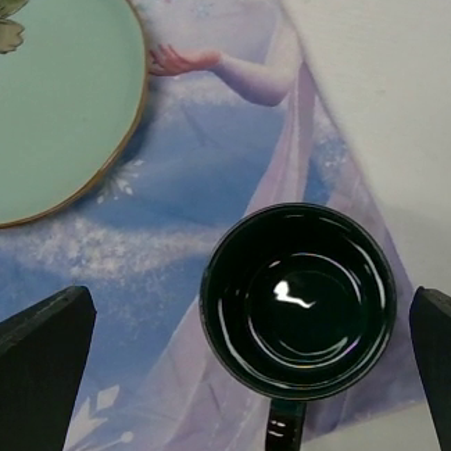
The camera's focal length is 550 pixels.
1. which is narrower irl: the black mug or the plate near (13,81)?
black mug
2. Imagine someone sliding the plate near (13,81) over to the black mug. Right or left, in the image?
right
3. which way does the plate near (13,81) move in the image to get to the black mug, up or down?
down
